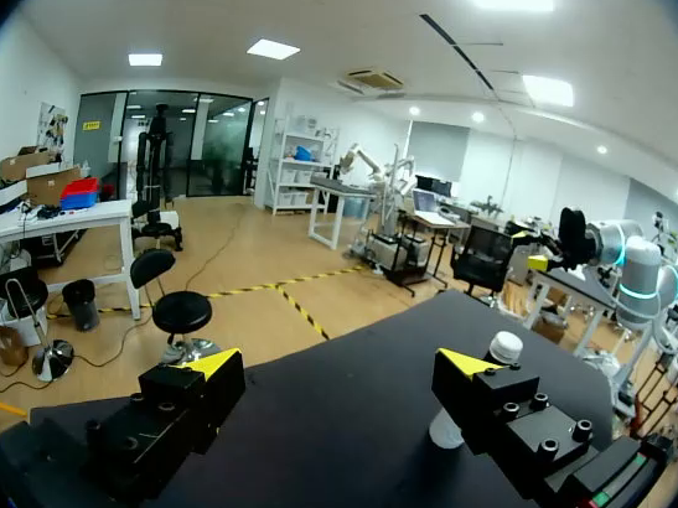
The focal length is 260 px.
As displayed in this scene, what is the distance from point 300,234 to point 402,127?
9.314 ft

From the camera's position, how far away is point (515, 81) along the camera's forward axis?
153.8cm

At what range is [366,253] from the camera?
2.628m

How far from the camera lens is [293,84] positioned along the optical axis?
10.825 ft

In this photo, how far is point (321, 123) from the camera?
3745mm

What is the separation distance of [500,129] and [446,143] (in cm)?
92.6

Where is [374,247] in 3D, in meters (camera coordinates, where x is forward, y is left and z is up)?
(2.512, -0.345, 0.065)

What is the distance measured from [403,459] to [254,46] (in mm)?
3389

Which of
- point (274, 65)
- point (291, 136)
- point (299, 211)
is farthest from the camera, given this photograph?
point (299, 211)

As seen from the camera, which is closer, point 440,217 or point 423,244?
point 440,217

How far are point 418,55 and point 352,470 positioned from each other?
272.6 centimetres

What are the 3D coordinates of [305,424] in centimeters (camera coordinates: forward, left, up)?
(31.4, 4.6, -24.2)

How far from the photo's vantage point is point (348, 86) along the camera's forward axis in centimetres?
320.4

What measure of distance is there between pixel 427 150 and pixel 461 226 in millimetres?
2429

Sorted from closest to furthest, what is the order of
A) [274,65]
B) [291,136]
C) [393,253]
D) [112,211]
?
1. [112,211]
2. [393,253]
3. [274,65]
4. [291,136]

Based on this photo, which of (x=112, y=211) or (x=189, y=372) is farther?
(x=112, y=211)

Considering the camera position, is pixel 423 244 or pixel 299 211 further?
pixel 299 211

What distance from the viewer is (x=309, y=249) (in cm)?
292.9

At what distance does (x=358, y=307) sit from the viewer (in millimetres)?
1981

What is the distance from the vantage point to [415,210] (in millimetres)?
2046

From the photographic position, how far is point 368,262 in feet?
8.674

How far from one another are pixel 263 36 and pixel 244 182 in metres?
3.044

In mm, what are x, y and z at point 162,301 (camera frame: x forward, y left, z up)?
(1037, 838, -229)
